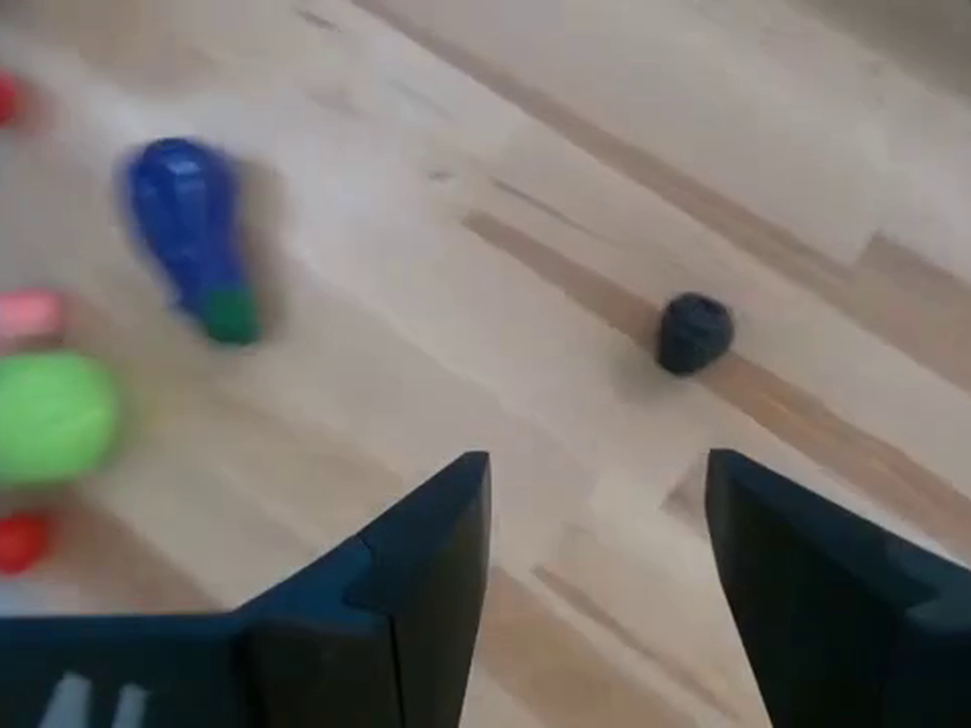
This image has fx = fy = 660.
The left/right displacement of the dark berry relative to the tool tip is 36 millimetres to the right.
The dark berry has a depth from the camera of 203 millimetres.
